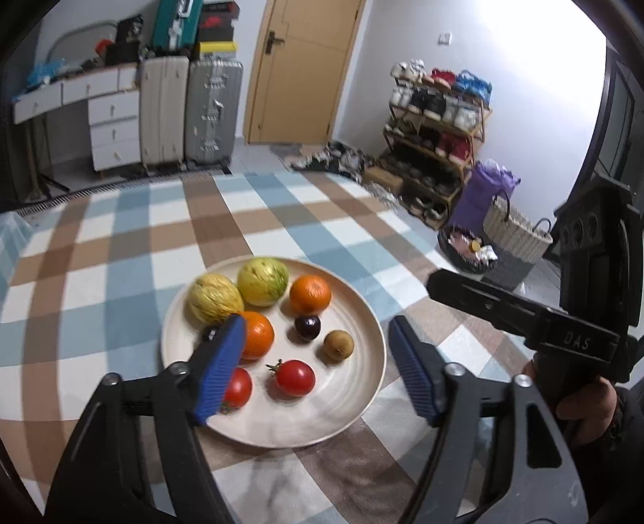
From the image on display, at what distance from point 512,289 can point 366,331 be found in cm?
119.4

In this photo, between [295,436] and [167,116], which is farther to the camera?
[167,116]

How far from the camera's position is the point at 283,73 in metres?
1.753

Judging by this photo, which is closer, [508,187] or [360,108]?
[508,187]

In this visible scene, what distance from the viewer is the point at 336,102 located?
2.229 meters

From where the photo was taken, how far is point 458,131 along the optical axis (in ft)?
3.951

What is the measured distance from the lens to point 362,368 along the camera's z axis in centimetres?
21.9

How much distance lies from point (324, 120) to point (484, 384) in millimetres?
2709

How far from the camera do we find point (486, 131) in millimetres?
1253

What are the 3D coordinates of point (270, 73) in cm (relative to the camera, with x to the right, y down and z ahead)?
(-43.2, -161.1, 169.7)

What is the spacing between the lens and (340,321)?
0.857 feet

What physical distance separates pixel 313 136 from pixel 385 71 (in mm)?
1012

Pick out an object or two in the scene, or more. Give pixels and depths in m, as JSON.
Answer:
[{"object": "dark plum", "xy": [308, 326], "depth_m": 0.226}, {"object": "yellow-green fruits", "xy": [262, 281], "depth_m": 0.227}, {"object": "tomatoes", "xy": [296, 377], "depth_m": 0.179}, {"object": "plate", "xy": [365, 389], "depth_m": 0.196}]

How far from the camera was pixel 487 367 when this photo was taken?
250 mm

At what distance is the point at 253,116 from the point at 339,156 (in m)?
0.867

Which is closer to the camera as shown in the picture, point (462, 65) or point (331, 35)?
point (462, 65)

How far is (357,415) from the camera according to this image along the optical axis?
0.549 feet

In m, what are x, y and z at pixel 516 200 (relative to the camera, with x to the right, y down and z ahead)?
(1.245, -0.375, 1.231)
